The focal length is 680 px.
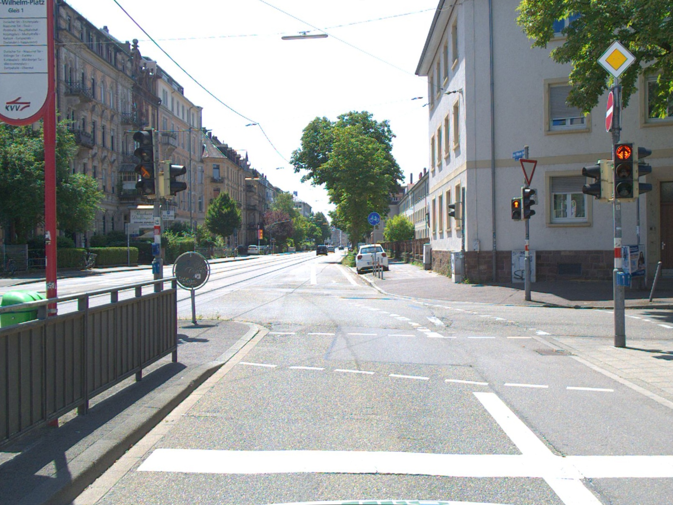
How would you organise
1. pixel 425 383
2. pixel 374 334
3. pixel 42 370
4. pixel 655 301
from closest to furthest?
pixel 42 370 → pixel 425 383 → pixel 374 334 → pixel 655 301

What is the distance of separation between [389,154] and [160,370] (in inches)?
2335

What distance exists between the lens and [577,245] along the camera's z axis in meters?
22.6

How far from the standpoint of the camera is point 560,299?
18.8m

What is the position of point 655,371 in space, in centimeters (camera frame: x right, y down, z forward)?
(400, 142, 839)

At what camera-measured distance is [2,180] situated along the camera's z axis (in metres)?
35.5

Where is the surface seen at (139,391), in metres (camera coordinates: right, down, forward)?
(-1.90, 1.27, 6.63)

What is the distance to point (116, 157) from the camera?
2500 inches

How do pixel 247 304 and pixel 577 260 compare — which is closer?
pixel 247 304

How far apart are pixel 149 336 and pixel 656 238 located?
62.9 feet

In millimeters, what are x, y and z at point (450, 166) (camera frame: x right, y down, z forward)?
(4745, -3380, 28018)

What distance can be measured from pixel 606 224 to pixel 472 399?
1717 centimetres

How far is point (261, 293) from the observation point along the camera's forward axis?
21.6 meters

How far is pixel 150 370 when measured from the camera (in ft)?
25.2

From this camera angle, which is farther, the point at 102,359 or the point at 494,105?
the point at 494,105

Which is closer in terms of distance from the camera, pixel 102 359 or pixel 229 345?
pixel 102 359

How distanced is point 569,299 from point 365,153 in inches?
1392

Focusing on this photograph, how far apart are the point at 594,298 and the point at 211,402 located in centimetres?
1452

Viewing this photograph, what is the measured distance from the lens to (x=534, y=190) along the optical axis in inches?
912

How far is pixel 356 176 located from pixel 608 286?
33087mm

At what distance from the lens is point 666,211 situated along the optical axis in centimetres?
2204

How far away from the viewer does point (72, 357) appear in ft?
18.1

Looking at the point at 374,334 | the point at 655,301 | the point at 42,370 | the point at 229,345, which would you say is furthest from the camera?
the point at 655,301
